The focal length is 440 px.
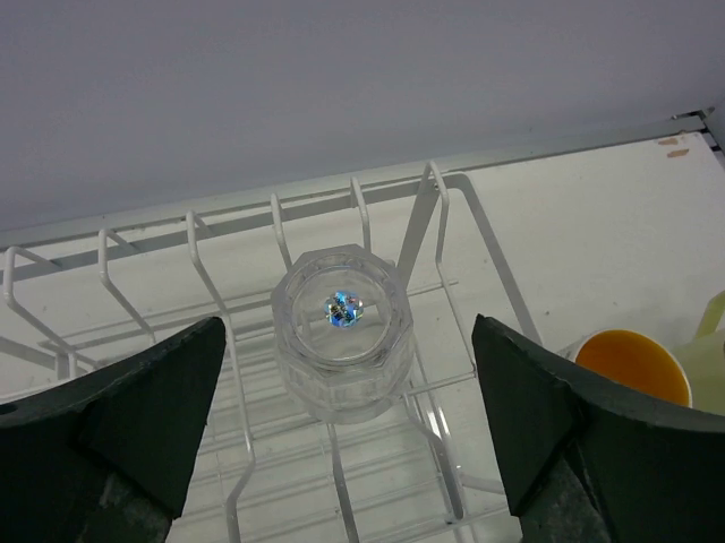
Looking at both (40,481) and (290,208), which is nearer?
(40,481)

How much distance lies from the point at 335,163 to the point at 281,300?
15.17 inches

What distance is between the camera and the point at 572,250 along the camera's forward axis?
48.7 cm

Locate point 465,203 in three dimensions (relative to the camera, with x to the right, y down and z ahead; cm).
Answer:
(11.0, -8.3, 50.9)

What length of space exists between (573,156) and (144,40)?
0.47 metres

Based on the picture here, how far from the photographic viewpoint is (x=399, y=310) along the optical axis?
0.473 ft

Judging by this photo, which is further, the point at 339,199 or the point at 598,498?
the point at 339,199

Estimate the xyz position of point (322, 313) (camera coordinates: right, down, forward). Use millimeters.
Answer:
(-16, 13, 145)

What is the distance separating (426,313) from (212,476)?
0.820ft

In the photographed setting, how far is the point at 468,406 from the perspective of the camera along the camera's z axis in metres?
0.42

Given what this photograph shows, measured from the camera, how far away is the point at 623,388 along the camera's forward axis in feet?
0.29

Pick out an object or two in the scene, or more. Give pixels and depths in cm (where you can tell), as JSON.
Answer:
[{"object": "orange-lined cup", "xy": [633, 364], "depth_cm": 33.8}, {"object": "dish rack", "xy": [444, 216]}, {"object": "clear glass", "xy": [341, 335]}]

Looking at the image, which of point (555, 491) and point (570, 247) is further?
point (570, 247)

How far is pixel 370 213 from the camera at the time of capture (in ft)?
1.64

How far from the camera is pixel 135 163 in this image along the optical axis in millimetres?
436

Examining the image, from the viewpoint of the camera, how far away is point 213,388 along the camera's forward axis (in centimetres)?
13.9

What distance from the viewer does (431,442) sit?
404 millimetres

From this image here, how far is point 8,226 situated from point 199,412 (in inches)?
19.66
